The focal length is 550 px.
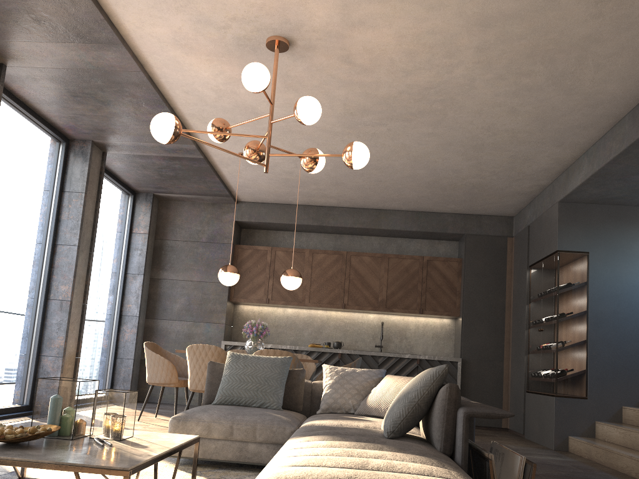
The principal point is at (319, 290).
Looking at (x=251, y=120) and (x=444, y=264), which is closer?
(x=251, y=120)

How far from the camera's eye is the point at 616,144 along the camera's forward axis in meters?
4.90

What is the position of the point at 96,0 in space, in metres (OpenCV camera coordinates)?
(-1.50, -1.95, 3.72)

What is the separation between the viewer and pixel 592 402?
595cm

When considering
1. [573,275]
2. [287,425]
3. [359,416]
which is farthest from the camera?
[573,275]

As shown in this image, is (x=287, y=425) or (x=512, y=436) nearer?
(x=287, y=425)

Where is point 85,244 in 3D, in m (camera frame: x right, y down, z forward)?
(-2.63, -0.51, 6.20)

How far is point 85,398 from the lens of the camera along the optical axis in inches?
100

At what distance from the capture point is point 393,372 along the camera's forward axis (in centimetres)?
772

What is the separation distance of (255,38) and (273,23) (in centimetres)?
24

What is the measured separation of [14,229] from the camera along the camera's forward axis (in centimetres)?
533

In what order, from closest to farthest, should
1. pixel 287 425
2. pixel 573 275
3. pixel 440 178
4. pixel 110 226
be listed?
pixel 287 425 → pixel 573 275 → pixel 440 178 → pixel 110 226

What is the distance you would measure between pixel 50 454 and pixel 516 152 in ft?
17.0

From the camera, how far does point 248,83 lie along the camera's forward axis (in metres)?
3.56

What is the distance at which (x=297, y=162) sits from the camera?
6.48 m

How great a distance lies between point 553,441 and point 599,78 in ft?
12.1

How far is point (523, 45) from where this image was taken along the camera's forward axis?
3872 mm

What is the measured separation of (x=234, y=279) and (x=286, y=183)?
1.85 metres

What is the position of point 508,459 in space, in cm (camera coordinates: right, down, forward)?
(98, 88, 286)

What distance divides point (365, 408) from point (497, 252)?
4.72 meters

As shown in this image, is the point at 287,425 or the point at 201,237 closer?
the point at 287,425

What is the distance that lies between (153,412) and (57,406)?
439cm

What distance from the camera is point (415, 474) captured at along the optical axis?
79.2 inches
